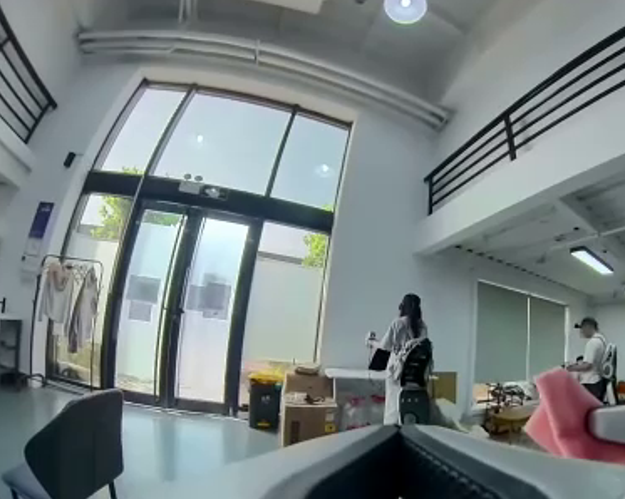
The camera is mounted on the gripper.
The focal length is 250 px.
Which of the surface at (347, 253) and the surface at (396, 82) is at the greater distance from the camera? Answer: The surface at (396, 82)
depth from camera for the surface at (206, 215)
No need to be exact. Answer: Approximately 11 feet
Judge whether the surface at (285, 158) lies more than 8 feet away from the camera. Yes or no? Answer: Yes
